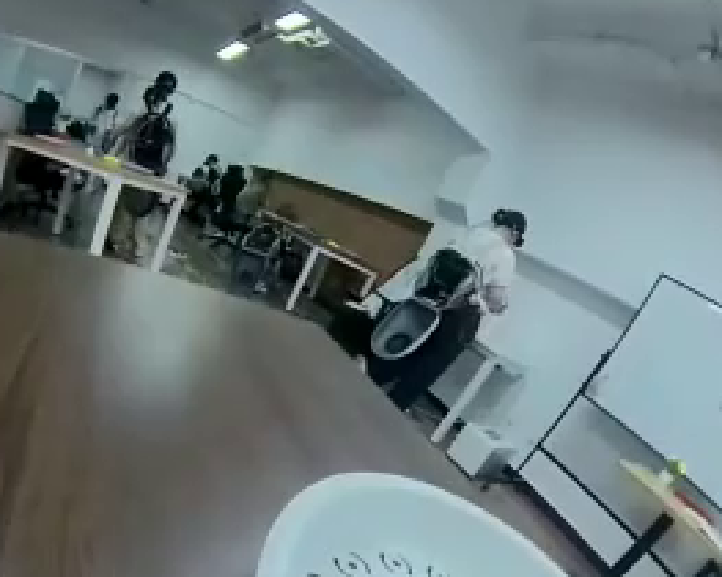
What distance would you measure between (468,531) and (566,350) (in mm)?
2930

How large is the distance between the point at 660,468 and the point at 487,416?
4.087 ft

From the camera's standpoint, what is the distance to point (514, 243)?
2695 mm

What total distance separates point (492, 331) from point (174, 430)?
10.496 ft

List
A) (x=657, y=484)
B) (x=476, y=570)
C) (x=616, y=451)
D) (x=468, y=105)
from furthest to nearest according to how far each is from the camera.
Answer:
(x=468, y=105), (x=616, y=451), (x=657, y=484), (x=476, y=570)

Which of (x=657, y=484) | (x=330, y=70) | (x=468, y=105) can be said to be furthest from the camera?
(x=330, y=70)

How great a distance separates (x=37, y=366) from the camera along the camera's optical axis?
21.2cm

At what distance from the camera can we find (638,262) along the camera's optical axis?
2.588 metres

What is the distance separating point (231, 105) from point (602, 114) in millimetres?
4320

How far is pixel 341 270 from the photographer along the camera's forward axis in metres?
4.585

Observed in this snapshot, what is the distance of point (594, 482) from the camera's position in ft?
7.400

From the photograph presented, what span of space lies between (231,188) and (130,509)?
18.507 ft

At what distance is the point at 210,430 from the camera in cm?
24.6

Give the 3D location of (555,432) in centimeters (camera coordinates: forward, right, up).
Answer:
(253.9, 130.4, -85.8)

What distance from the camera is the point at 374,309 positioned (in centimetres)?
327.8

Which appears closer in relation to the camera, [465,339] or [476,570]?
[476,570]

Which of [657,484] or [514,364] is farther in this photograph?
[514,364]

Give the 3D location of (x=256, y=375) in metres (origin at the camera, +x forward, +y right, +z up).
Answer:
(0.372, -0.096, -0.078)

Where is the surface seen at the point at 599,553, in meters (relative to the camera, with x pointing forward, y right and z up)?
(2.055, 1.547, -1.465)

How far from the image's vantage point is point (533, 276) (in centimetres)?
313.3

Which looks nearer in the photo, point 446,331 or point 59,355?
point 59,355

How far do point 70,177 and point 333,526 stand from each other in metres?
3.796

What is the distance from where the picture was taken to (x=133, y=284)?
0.443 m
